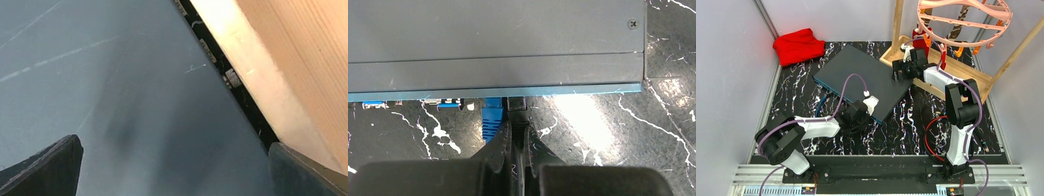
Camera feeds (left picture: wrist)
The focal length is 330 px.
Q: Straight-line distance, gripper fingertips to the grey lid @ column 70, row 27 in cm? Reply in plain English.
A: The distance from the fingertips to the grey lid @ column 70, row 27 is 7.8 centimeters.
